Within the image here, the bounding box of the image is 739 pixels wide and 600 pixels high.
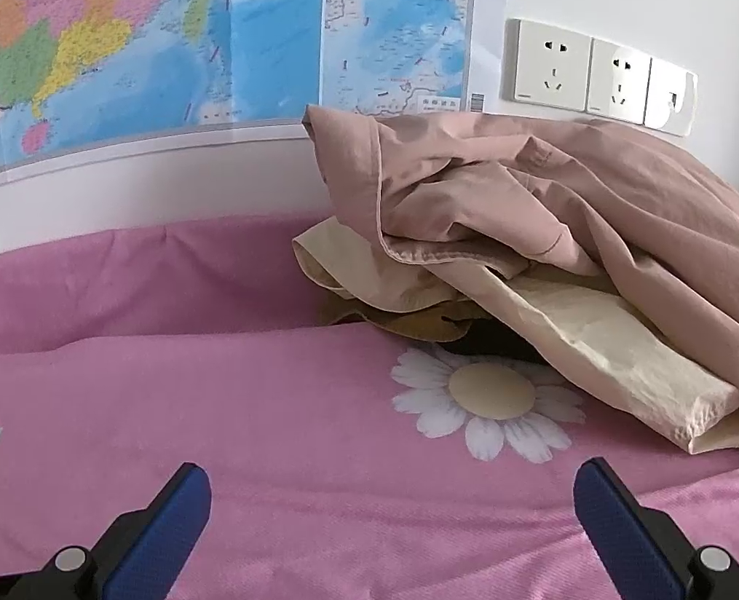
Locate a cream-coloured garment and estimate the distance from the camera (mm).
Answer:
(606, 355), 258 mm

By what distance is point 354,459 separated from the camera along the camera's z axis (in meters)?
0.264

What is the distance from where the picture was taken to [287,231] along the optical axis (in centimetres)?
36.9

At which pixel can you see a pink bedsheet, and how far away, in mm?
[315, 566], 200 mm

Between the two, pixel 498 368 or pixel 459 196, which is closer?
pixel 459 196

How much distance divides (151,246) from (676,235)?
1.349 ft

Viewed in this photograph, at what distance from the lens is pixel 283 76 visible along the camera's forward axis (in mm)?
341

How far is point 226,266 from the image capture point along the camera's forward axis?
1.212ft

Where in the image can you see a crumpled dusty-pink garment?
[606, 217]

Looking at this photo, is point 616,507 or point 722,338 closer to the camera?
point 616,507

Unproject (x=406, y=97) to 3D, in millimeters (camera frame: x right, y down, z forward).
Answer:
(32, -188, 385)

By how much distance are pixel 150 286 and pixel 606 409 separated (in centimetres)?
38.9

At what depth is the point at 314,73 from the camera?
35.0cm

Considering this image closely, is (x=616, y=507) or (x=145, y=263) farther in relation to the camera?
(x=145, y=263)

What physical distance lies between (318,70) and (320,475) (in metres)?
0.319

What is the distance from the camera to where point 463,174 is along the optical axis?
0.293 m

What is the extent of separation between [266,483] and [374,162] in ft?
0.705

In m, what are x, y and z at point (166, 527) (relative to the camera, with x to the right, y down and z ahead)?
(-0.045, 0.049, 0.082)

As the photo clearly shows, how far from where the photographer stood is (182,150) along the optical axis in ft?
1.080

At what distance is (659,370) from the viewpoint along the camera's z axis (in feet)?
0.806
